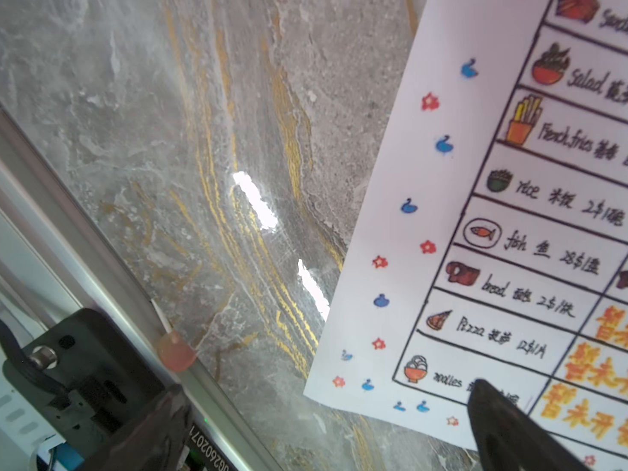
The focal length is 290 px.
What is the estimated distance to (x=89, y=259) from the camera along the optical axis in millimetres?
151

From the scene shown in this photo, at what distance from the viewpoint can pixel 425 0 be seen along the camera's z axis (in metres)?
0.098

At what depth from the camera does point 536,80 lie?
99 millimetres

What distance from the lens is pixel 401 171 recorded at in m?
0.115

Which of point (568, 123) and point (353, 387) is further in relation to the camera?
point (353, 387)

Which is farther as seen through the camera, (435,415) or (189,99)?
(435,415)

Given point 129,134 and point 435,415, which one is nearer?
point 129,134

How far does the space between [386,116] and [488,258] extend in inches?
2.80

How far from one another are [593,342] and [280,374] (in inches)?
5.87

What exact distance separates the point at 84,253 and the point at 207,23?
0.389 feet

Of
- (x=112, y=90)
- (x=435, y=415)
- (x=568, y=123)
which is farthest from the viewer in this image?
(x=435, y=415)

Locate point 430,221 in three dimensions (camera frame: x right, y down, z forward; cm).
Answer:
(5.0, -0.6, 11.9)

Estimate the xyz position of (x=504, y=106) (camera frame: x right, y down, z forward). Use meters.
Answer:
(0.071, -0.045, 0.103)

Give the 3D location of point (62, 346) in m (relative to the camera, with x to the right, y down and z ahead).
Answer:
(-0.129, 0.054, 0.157)

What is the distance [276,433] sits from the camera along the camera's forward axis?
0.551 feet

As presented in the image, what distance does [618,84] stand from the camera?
9.6 cm

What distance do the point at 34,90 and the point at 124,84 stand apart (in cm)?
4.2

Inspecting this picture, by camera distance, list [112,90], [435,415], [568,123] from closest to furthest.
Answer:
1. [568,123]
2. [112,90]
3. [435,415]

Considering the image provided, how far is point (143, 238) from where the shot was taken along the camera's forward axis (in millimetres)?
142

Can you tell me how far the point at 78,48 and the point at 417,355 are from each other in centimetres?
19.3

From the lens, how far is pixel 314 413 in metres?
0.159

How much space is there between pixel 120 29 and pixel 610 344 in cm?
24.2

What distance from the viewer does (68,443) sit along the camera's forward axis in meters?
0.166
